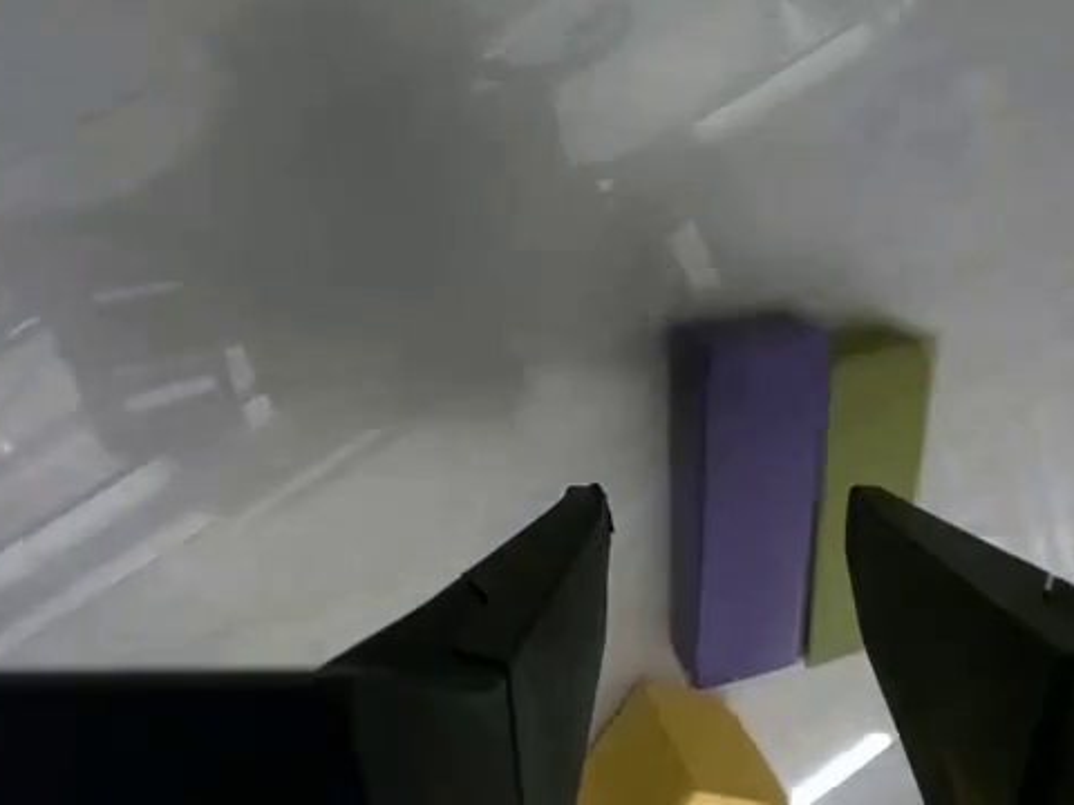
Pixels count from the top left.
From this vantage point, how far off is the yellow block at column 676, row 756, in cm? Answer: 14.7 centimeters.
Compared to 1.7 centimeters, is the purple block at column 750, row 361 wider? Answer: Yes.
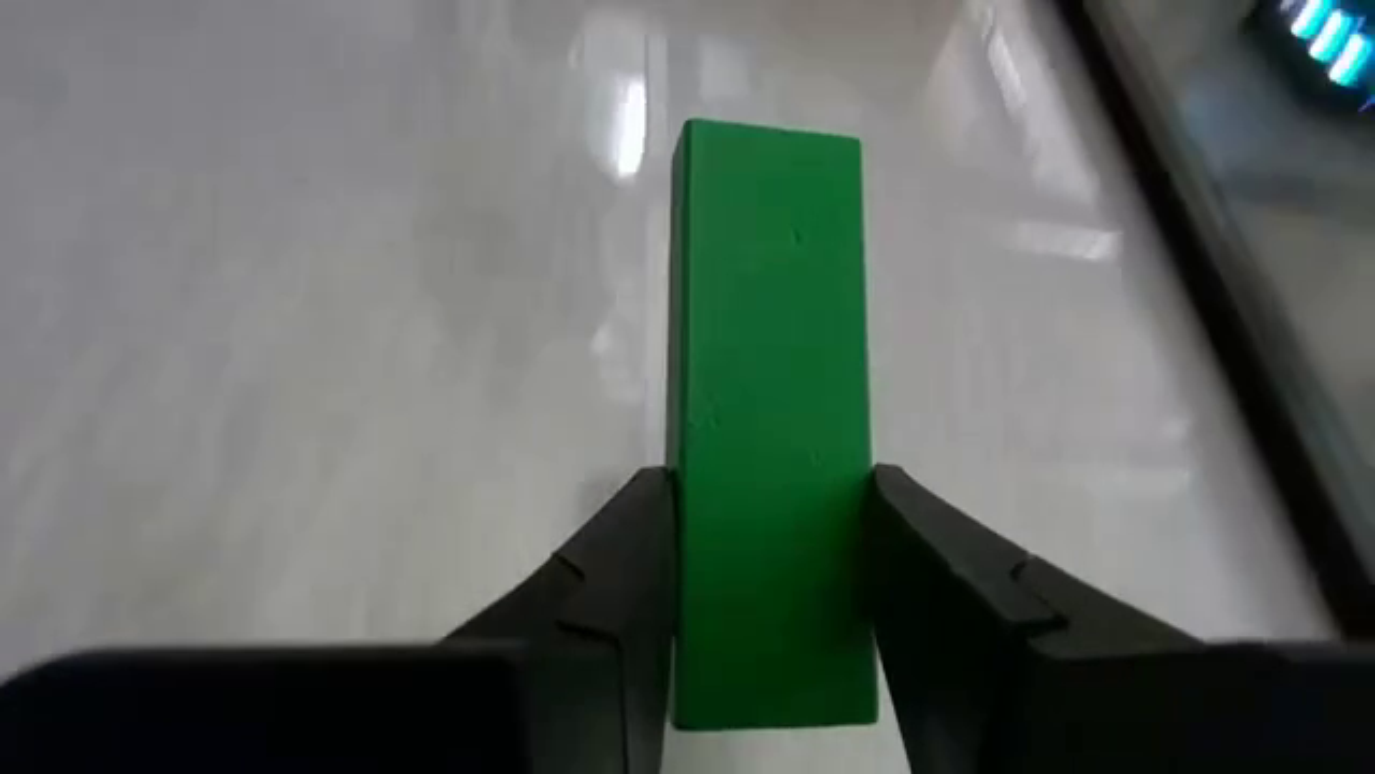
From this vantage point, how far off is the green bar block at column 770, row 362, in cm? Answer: 9.4 centimeters.
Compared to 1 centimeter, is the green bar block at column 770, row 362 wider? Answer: Yes.
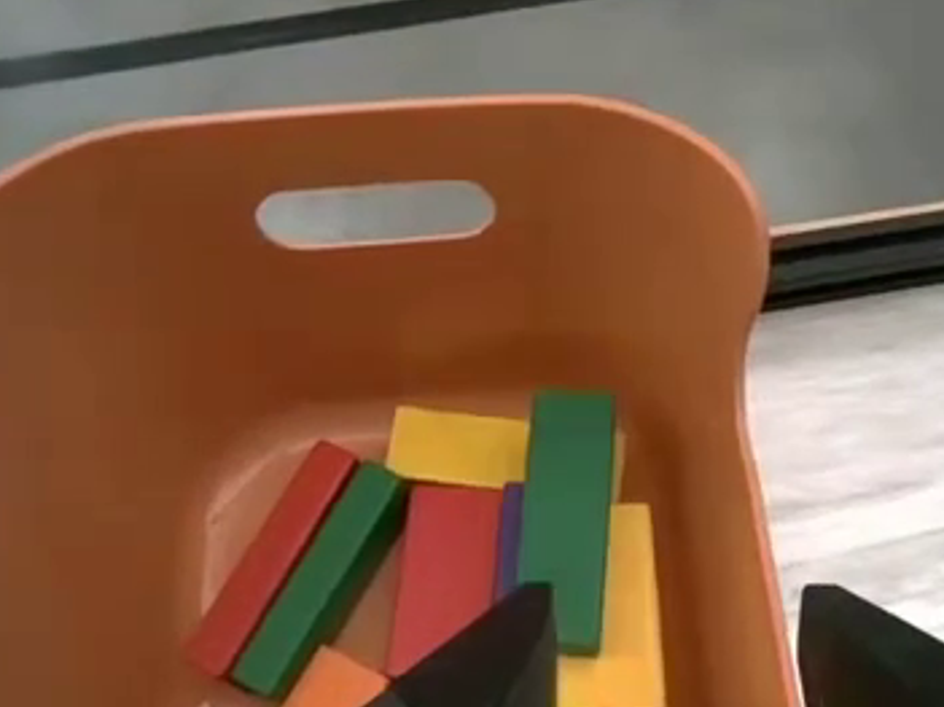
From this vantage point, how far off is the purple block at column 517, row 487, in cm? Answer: 26.6 centimeters.
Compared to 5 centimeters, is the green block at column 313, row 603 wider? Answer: No.
